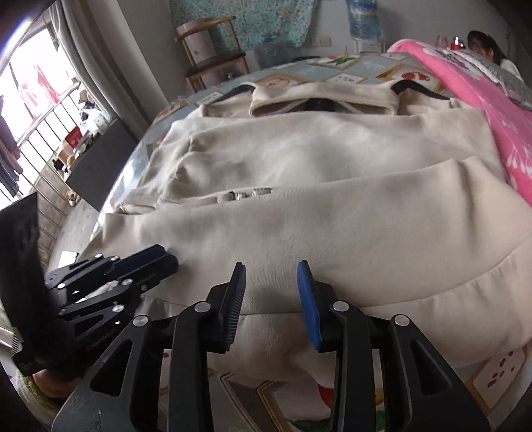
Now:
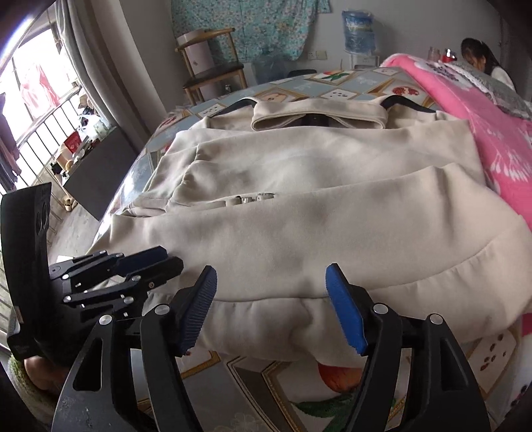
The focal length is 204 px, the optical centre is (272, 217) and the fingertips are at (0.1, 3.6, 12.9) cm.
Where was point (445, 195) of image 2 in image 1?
[467, 192]
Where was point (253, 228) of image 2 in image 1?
[247, 227]
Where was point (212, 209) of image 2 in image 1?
[203, 206]
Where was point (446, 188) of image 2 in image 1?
[468, 184]
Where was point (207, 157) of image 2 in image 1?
[202, 148]
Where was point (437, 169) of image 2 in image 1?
[458, 163]
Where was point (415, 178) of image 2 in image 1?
[433, 172]
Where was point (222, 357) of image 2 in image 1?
[214, 371]
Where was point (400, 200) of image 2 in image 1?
[416, 197]
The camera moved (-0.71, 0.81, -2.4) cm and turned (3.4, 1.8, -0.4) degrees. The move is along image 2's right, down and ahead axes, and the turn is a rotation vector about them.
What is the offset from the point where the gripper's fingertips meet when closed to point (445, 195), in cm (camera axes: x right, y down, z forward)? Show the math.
Same point in image 1: (467, 192)
Lens distortion: significant, but it mostly cancels in the depth
Corrected for the turn = (467, 192) rotated by (-3.4, -1.8, 0.4) degrees = (454, 206)
Disparity in y = 206 - 195 = 11 px
Pixels from centre = 206 - 217 = -11 px
Depth = (focal length * move down - pixels from centre * move ahead) / disparity = (204 * 0.81 - (-11) * (-2.4)) / 11 = (165.24 - 26.4) / 11 = 138.84 / 11 = 12.6 cm
Right of the camera: about 14.7 cm
Down from the camera: about -1.9 cm
Offset = (right, down, depth) - fingertips = (14.7, -1.9, 12.6) - (0.1, 3.6, 12.9) = (14.6, -5.5, -0.3) cm
Between the fingers? no
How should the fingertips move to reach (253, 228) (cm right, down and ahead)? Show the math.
Same point in image 1: (247, 227)
Lens distortion: small
Corrected for the turn = (247, 227) rotated by (-3.4, -1.8, 0.4) degrees = (240, 239)
Disparity in x = 240 - 253 = -13 px
Pixels from centre = 240 - 272 = -32 px
Depth = (focal length * move right - pixels from centre * move ahead) / disparity = (204 * (-0.71) - (-32) * (-2.4)) / (-13) = (-144.84 - 76.8) / (-13) = -221.64 / (-13) = 17.0 cm
Right of the camera = (x - centre x) * depth / focal length = (253 - 272) * 17.0 / 204 = -1.6 cm
Down from the camera = (y - centre y) * depth / focal length = (228 - 217) * 17.0 / 204 = 0.9 cm
Offset = (right, down, depth) - fingertips = (-1.6, 0.9, 17.0) - (0.1, 3.6, 12.9) = (-1.7, -2.7, 4.1) cm
Between the fingers? no
